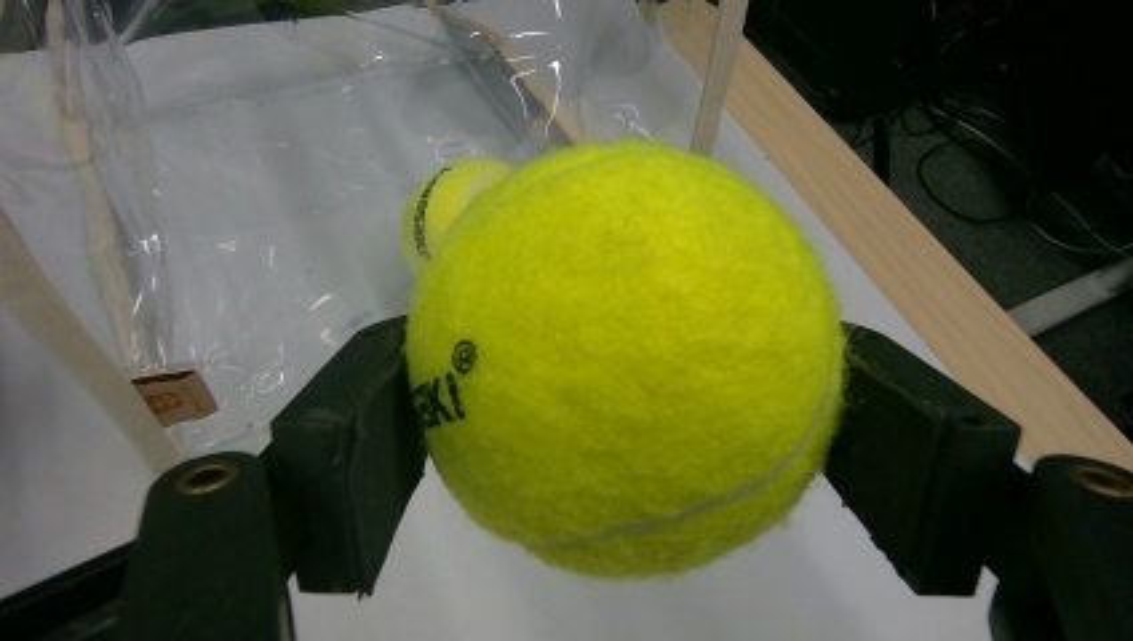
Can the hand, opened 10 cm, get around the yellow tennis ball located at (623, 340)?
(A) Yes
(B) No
A

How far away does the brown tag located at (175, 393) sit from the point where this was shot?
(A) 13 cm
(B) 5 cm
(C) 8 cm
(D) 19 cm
D

